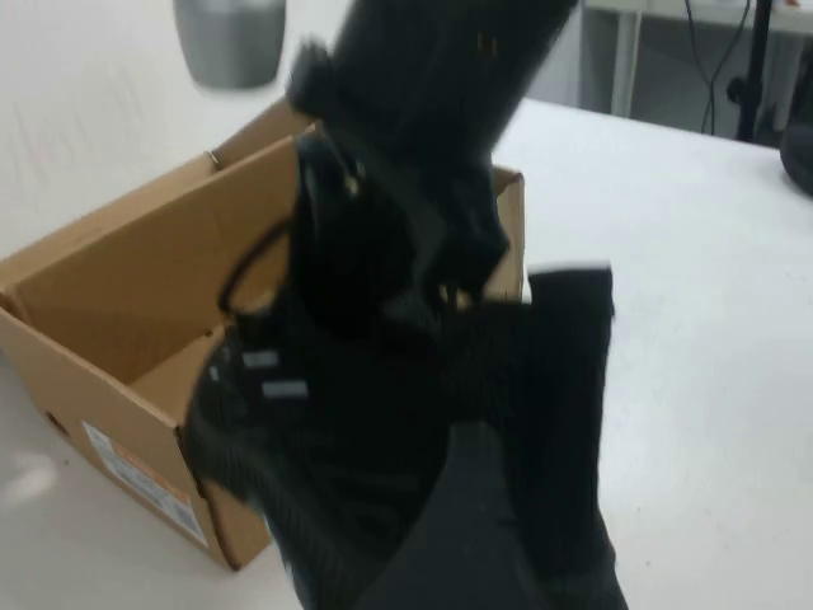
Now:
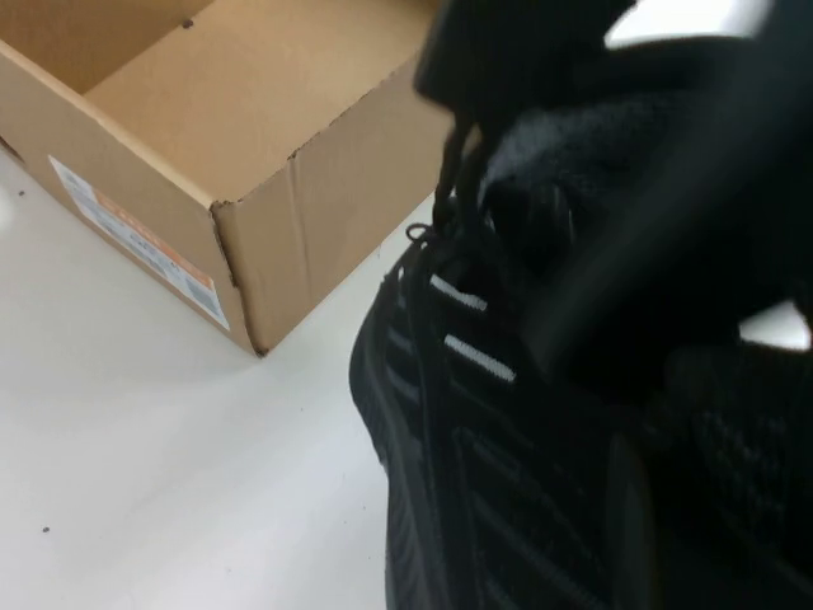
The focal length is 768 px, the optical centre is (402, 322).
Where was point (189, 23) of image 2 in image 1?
[210, 333]
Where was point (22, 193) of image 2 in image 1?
[66, 462]
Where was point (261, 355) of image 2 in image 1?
[235, 569]
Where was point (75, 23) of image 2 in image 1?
[118, 335]
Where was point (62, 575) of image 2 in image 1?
out of view
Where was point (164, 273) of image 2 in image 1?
[161, 506]
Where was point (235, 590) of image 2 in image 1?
out of view
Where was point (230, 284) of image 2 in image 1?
[198, 494]
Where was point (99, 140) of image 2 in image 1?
[109, 395]
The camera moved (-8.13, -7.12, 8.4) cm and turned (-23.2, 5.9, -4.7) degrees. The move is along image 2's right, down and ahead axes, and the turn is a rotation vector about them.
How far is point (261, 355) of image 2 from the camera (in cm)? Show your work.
In image 1: (235, 569)
Lens distortion: small
Corrected for the turn = (235, 569) rotated by (23.2, -5.9, 4.7) degrees = (151, 235)
Disparity in y = 235 - 355 = -120 px
Pixels from centre = 235 - 322 = -87 px
Depth = (focal length × move down - pixels from centre × move ahead) / disparity = (768 × (-7.12) - (-87) × 8.4) / (-120) = (-5468.16 - (-730.8)) / (-120) = -4737.36 / (-120) = 39.5 cm
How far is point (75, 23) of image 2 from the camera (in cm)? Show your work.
In image 1: (118, 335)
Lens distortion: small
Corrected for the turn = (118, 335) rotated by (23.2, -5.9, 4.7) degrees = (7, -31)
Disparity in x = 7 - 75 = -68 px
Pixels from centre = 7 - 402 = -395 px
Depth = (focal length × move right - pixels from centre × move ahead) / disparity = (768 × (-8.13) - (-395) × 8.4) / (-68) = (-6243.84 - (-3318)) / (-68) = -2925.84 / (-68) = 43.0 cm
